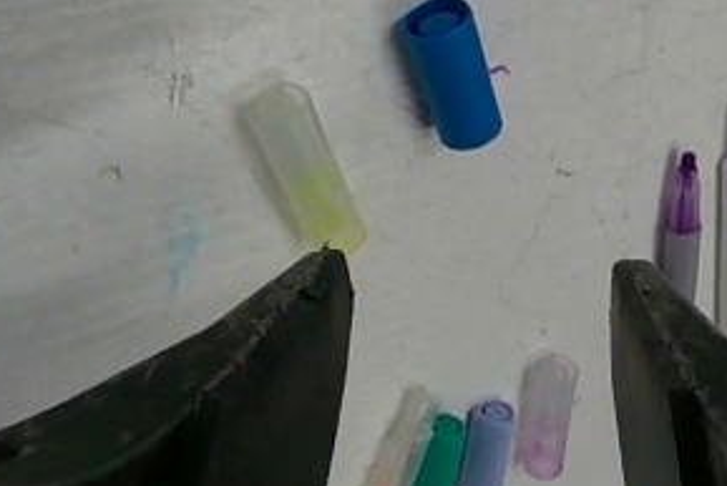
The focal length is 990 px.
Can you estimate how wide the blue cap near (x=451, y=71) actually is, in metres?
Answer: I'd estimate 0.015 metres.
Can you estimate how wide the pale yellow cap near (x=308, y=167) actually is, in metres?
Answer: I'd estimate 0.013 metres.
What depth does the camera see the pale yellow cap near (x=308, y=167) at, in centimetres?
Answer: 19.9 centimetres from the camera.
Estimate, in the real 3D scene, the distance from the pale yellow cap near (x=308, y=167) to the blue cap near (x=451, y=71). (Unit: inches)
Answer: ~1.4 inches
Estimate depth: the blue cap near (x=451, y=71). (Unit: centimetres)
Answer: Maybe 20.6 centimetres.
